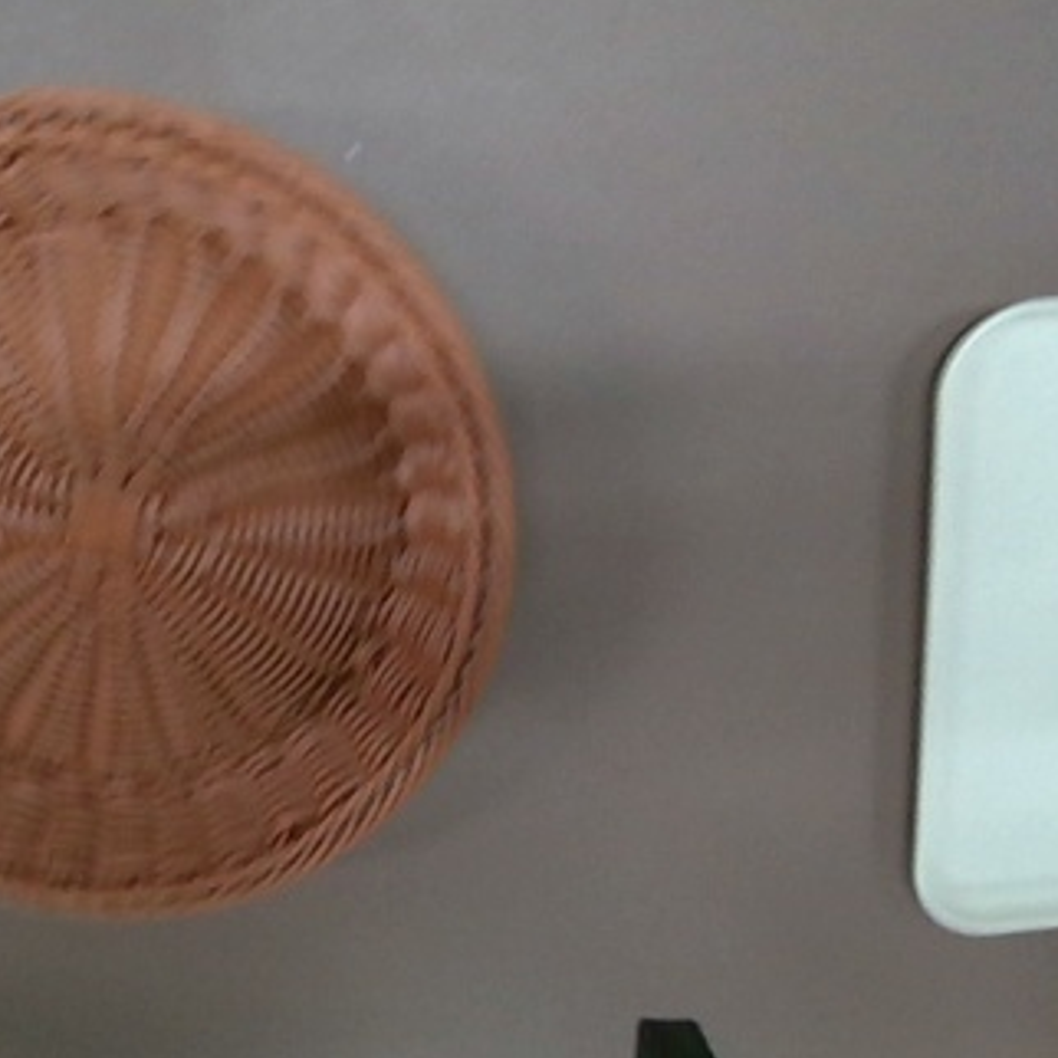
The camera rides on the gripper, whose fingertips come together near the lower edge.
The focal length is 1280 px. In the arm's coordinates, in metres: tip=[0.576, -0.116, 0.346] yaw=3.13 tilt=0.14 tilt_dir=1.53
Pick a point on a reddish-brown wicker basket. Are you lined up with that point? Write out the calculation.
Reddish-brown wicker basket: pixel (96, 497)
Spot straight below the gripper: (328, 504)
Error right in the picture ≈ -0.087 m
Error up in the picture ≈ 0.003 m
Picture right, in the arm's axes = (cos(yaw), sin(yaw)) = (cos(3.13), sin(3.13)) = (-1.000, 0.012)
Picture up, in the arm's axes = (-sin(yaw), cos(yaw)) = (-0.012, -1.000)
Move = error right · picture right + error up · picture up = -0.087 · (-1.000, 0.012) + 0.003 · (-0.012, -1.000) = (0.087, -0.004) m
Goal = tip + move = (0.576, -0.116) + (0.087, -0.004) = (0.663, -0.120) m
Length of the move = √(0.087² + (-0.004)²) = 0.087 m
Lined up (within 0.02 m)? 0.087 ≥ 0.02, so no
